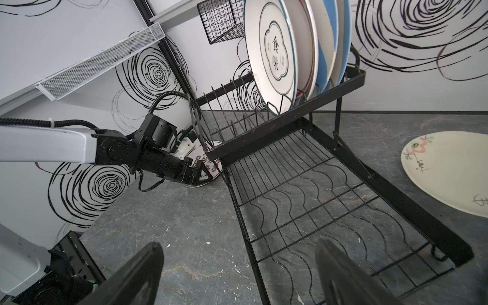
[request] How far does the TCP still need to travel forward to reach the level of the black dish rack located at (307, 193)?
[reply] 248 millimetres
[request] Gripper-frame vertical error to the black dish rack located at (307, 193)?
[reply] down 170 millimetres
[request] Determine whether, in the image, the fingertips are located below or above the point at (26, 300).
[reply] above
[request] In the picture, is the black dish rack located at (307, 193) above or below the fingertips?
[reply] above
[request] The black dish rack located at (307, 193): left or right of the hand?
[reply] right
